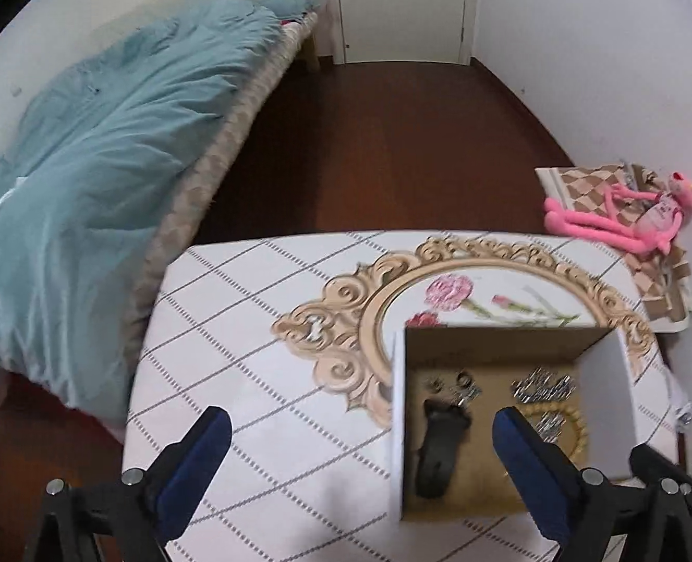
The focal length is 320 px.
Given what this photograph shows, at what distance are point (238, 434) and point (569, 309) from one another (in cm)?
33.3

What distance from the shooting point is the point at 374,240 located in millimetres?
330

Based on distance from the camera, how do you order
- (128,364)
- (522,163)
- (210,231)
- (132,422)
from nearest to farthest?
(132,422), (128,364), (210,231), (522,163)

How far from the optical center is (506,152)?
1.142m

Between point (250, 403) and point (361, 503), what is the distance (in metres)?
0.122

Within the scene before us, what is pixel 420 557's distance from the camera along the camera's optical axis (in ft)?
0.542

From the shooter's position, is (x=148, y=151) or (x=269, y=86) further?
(x=269, y=86)

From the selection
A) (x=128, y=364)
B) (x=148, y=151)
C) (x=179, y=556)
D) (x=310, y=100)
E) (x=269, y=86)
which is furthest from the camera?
(x=310, y=100)

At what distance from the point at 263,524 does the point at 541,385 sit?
0.843 ft

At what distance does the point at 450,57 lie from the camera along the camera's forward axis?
1751 millimetres

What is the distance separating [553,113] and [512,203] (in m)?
0.584

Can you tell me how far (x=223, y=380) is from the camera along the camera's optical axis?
0.852ft

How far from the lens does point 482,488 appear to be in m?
0.189

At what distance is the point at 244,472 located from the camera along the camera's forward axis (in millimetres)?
214

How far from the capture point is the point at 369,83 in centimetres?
159.6

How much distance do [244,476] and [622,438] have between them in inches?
11.66

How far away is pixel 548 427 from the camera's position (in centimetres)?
20.5

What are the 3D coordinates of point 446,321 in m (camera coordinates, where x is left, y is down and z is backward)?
(-0.089, 0.035, -0.273)

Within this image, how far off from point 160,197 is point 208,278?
151mm

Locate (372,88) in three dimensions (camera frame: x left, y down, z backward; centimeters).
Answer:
(-13.0, -107.7, -154.5)

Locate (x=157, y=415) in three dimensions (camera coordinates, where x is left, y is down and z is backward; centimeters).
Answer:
(17.9, 12.0, -24.3)

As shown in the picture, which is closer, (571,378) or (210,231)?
(571,378)

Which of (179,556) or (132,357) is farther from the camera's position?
(132,357)
